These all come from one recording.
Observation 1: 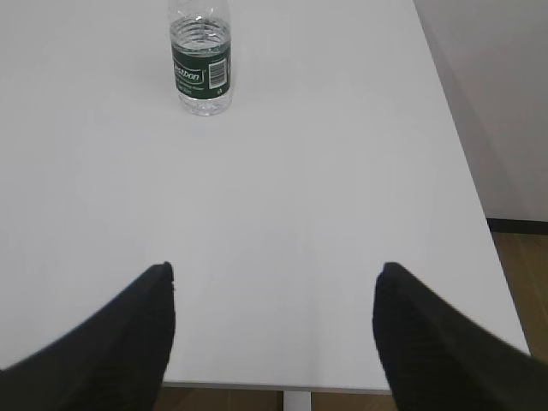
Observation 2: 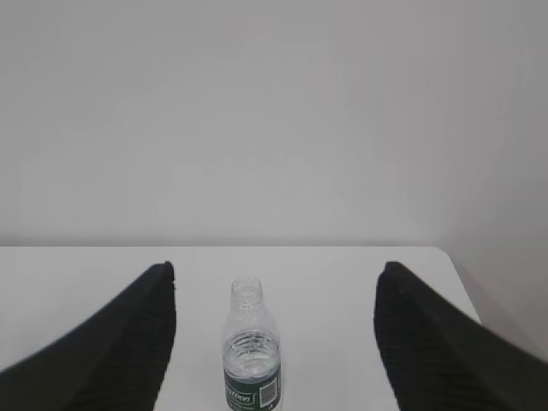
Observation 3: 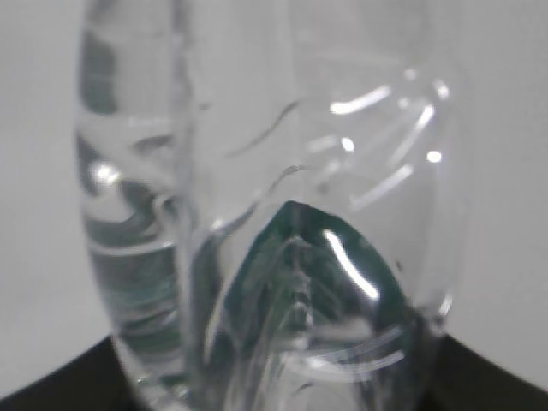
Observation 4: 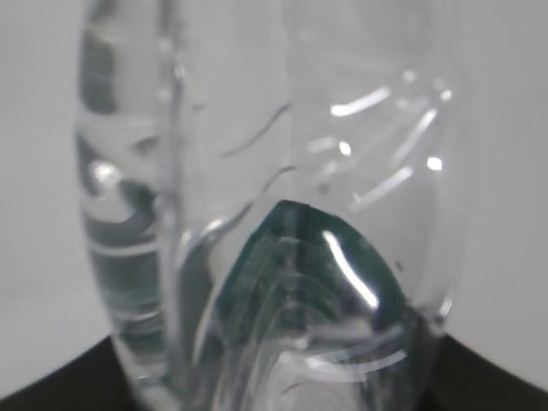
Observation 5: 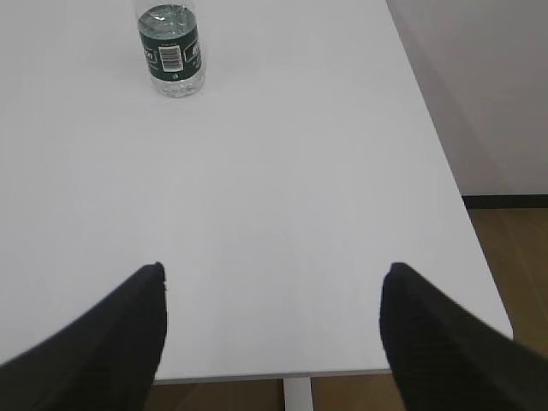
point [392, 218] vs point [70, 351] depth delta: 32.2 centimetres
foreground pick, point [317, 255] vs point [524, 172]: point [317, 255]
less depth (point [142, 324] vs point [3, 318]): point [142, 324]
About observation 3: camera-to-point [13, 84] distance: 25.7 centimetres
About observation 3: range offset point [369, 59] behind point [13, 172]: 5.9 centimetres
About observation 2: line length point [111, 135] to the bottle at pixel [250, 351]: 40.0 centimetres
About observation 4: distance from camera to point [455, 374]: 6.7 centimetres
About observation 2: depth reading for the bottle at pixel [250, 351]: 41.6 centimetres
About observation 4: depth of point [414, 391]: 6.7 centimetres
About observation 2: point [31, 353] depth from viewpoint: 54.5 centimetres
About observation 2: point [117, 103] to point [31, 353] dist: 35.3 centimetres
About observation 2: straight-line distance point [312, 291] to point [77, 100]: 44.4 centimetres
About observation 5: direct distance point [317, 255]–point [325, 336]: 7.0 centimetres
